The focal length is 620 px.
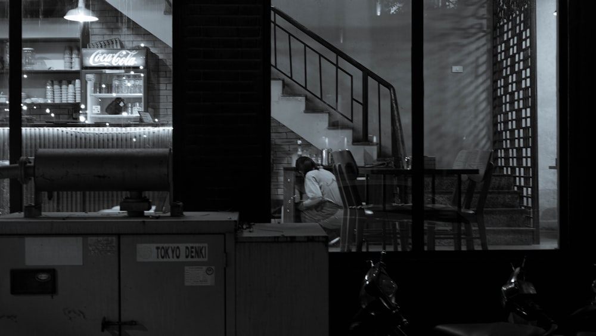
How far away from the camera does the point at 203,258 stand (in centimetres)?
299

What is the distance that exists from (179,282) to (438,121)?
2.83m

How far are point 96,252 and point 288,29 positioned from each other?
2.68 m

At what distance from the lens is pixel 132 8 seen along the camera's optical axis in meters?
5.26

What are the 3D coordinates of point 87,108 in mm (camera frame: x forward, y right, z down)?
(5707, -1919, -539)

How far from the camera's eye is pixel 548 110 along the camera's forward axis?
201 inches

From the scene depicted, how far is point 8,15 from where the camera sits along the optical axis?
4926mm

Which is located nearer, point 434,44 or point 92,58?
point 434,44

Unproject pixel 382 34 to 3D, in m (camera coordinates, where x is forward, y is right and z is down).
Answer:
(5.09, 0.69, -1.08)

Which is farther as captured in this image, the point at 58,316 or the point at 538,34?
the point at 538,34

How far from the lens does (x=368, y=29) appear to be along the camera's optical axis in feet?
16.8

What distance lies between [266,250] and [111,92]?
4.20m

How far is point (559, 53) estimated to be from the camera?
16.5ft

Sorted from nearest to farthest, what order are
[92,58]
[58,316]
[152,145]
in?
[58,316] < [152,145] < [92,58]

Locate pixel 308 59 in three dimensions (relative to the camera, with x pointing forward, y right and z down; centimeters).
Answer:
(512, 9, -88)

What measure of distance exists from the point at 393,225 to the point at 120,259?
2.60 metres

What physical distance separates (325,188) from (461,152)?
3.81 feet

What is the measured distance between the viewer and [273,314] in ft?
10.2

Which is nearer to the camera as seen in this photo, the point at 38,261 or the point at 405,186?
the point at 38,261

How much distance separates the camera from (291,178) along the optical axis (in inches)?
196

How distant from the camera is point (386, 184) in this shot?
5047 millimetres

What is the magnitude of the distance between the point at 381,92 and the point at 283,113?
2.74ft

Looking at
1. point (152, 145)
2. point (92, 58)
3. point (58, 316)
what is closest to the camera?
point (58, 316)
